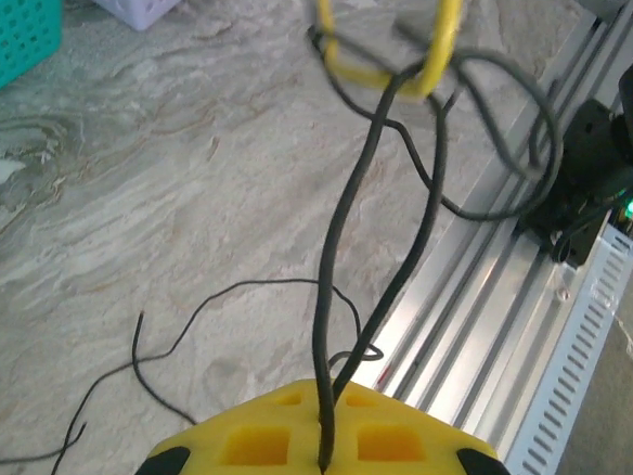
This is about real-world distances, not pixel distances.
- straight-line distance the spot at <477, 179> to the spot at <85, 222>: 33.3 cm
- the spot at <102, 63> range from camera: 35.0 cm
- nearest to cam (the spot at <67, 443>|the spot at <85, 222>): the spot at <67, 443>
